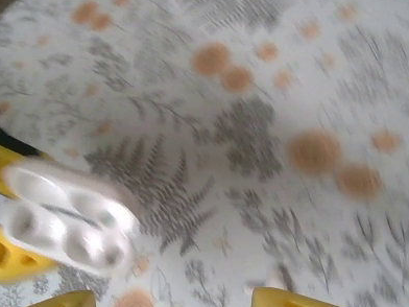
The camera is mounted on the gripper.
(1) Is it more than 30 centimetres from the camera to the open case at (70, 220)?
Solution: no
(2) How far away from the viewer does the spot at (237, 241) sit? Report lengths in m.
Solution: 0.323 metres
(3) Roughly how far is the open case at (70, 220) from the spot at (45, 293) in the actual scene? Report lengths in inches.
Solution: 8.9 inches
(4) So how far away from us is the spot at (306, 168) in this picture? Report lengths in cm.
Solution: 33.2 centimetres
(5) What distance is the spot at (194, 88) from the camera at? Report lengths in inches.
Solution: 15.9 inches
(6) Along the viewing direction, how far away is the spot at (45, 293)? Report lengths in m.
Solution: 0.357 metres
